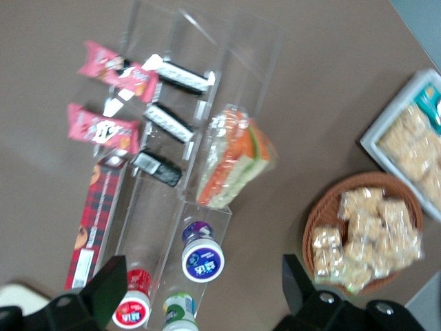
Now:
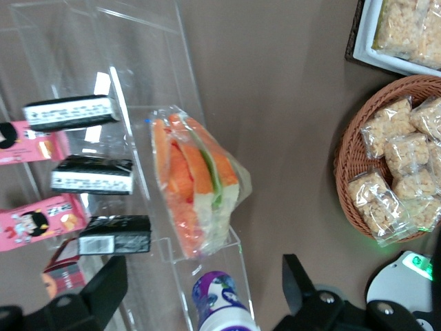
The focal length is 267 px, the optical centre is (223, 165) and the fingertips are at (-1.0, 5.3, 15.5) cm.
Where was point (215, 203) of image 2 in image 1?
[247, 167]
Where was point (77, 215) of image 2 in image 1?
[131, 141]
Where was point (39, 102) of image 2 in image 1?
[171, 63]
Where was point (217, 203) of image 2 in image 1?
[249, 167]
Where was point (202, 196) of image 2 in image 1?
[246, 158]
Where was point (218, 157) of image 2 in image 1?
[262, 144]
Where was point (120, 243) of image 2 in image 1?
[160, 170]
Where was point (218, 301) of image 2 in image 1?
[205, 235]
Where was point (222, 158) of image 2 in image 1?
[264, 146]
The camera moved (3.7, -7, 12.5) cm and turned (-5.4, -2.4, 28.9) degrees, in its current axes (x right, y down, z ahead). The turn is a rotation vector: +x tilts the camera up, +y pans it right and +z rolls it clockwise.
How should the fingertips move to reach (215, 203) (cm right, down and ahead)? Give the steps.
In image 1: (247, 167)
Lens distortion: small
With the camera's turn undone = (247, 167) rotated by (5.4, 2.4, -28.9) degrees = (250, 128)
Disparity in y = 128 - 203 = -75 px
Pixels from centre = 128 - 165 = -37 px
Depth = (focal length * move down - pixels from centre * move ahead) / disparity = (267 * (-7) - (-37) * 12.5) / (-75) = (-1869 - (-462.5)) / (-75) = -1406.5 / (-75) = 18.8 cm
Right of the camera = (x - centre x) * depth / focal length = (215 - 223) * 18.8 / 267 = -0.6 cm
Down from the camera = (y - centre y) * depth / focal length = (203 - 165) * 18.8 / 267 = 2.7 cm
Offset = (right, down, depth) - fingertips = (-0.6, 2.7, 18.8) - (-1.0, 5.3, 15.5) = (0.4, -2.6, 3.3) cm
Between the fingers? no
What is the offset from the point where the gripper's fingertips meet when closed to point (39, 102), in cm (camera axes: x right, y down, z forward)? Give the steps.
In image 1: (171, 63)
Lens distortion: small
With the camera's turn undone = (171, 63) rotated by (5.4, 2.4, -28.9) degrees = (130, 72)
Disparity in x = 130 - 39 = 91 px
Pixels from centre = 130 - 223 = -93 px
Depth = (focal length * move right - pixels from centre * move ahead) / disparity = (267 * 3.7 - (-93) * 12.5) / 91 = (987.9 - (-1162.5)) / 91 = 2150.4 / 91 = 23.6 cm
Right of the camera ~ -16.5 cm
Down from the camera ~ -5.7 cm
Offset = (right, down, depth) - fingertips = (-16.5, -5.7, 23.6) - (-1.0, 5.3, 15.5) = (-15.5, -11.0, 8.1) cm
Between the fingers? no
